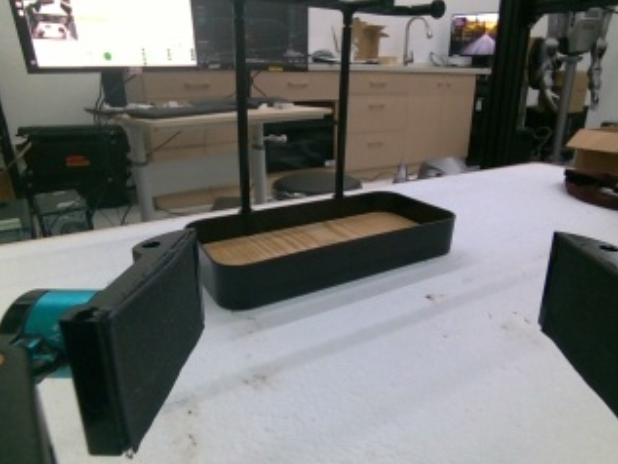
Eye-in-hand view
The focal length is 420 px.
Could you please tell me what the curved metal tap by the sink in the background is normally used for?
Dispensing water

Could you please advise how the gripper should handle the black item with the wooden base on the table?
Grip it firmly by its rim or frame and keep it level while lifting.

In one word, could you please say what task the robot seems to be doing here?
Grasping

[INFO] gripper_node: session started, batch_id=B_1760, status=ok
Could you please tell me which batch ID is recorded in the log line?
The batch ID recorded in the log line is B_1760.

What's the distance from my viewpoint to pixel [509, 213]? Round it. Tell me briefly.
20 inches.

